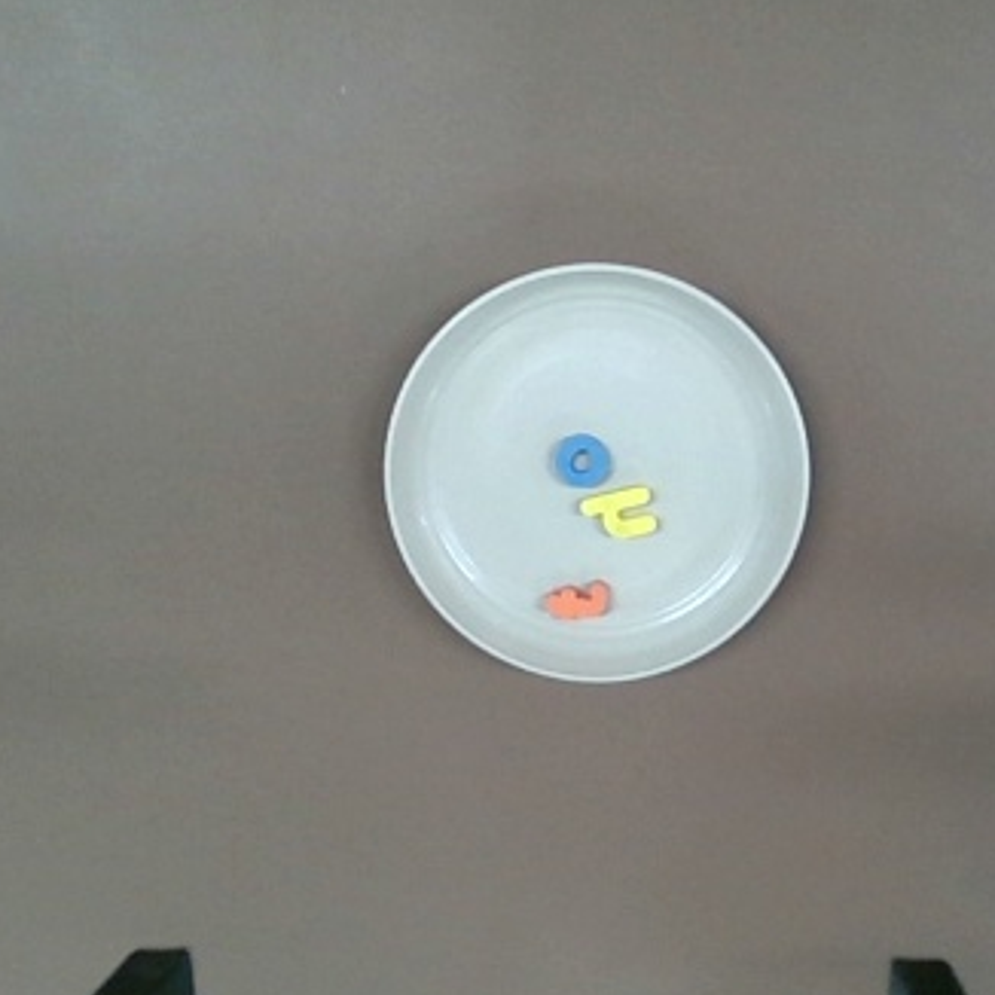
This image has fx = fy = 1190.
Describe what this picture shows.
A pale round plate holding small blue, yellow and orange pieces sits on a plain brownish-grey surface, with dark gripper tips at the bottom corners.

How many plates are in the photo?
One plate

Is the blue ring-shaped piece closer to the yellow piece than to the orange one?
Yes, it's closer to the yellow one

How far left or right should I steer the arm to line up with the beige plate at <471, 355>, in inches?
Roughly 2.4 inches to the left.

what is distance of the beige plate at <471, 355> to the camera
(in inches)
It's roughly 21.9 inches from the lens.

